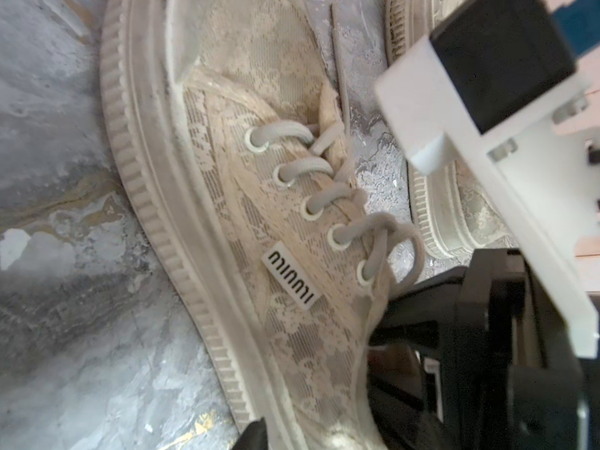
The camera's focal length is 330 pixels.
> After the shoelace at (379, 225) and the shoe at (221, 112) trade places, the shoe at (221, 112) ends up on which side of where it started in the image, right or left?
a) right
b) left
a) right
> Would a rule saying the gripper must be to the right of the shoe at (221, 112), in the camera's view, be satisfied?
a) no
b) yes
b) yes
